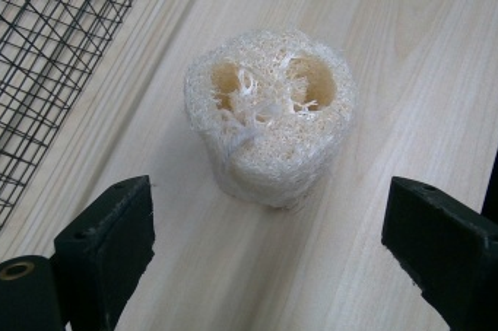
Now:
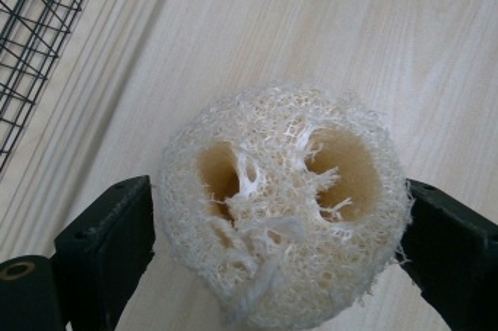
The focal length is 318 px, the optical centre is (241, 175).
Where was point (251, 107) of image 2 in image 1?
[250, 42]
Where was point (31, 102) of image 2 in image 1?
[88, 73]
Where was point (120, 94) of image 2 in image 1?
[156, 68]
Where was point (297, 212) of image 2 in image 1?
[276, 102]
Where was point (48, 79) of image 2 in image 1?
[103, 56]
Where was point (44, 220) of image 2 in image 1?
[91, 161]
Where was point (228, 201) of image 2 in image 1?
[230, 94]
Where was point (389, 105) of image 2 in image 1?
[373, 81]
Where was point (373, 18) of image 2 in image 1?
[361, 13]
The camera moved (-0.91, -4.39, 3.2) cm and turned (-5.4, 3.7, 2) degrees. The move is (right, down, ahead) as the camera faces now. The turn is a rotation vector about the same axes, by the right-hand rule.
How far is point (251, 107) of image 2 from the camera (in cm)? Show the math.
In image 1: (250, 42)
Lens distortion: small
With the camera's turn undone = (250, 42) rotated by (5.4, -3.7, -2) degrees = (224, 5)
Parallax in y = 5 − 107 = -102 px
Pixels from centre = 5 − 175 = -170 px
Depth = (focal length × move down − pixels from centre × move ahead) / parallax = (318 × (-4.39) − (-170) × 3.2) / (-102) = (-1396.02 − (-544)) / (-102) = -852.02 / (-102) = 8.4 cm
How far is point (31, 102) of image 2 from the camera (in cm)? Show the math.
In image 1: (88, 73)
Lens distortion: small
With the camera's turn undone = (88, 73) rotated by (5.4, -3.7, -2) degrees = (51, 41)
Parallax in y = 41 − 102 = -61 px
Pixels from centre = 41 − 175 = -134 px
Depth = (focal length × move down − pixels from centre × move ahead) / parallax = (318 × (-4.39) − (-134) × 3.2) / (-61) = (-1396.02 − (-428.8)) / (-61) = -967.22 / (-61) = 15.9 cm
